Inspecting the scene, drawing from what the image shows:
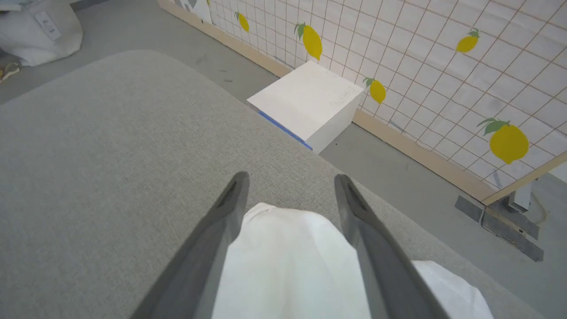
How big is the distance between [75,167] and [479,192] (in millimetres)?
871

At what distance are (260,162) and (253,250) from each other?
100 mm

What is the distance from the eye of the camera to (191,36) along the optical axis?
43.38 inches

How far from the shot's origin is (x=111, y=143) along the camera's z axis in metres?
0.243

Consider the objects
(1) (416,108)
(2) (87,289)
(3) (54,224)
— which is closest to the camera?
(2) (87,289)

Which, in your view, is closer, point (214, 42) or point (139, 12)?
point (214, 42)

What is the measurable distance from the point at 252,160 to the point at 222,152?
3.6 cm

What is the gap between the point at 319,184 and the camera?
235 millimetres

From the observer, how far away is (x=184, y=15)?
1146 millimetres

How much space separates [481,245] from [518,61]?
45.8cm

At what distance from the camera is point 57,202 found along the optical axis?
198mm

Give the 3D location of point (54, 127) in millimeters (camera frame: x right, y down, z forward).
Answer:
(-283, -37, 258)

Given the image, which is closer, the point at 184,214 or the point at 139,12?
the point at 184,214

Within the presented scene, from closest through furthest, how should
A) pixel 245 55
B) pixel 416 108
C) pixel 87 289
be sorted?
pixel 87 289, pixel 416 108, pixel 245 55

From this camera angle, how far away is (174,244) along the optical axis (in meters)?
0.181

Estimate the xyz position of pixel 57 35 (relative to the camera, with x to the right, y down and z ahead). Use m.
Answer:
(-1.039, -0.566, 0.944)

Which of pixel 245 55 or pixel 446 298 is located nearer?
pixel 446 298

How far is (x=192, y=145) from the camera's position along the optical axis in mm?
247

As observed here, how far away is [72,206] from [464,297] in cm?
34.7

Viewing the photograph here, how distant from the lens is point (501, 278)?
1.686 ft

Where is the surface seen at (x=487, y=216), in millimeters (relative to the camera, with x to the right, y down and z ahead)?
(586, 169, 605)

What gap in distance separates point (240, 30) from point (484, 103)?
2.846ft

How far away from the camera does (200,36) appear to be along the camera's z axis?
109.7 cm
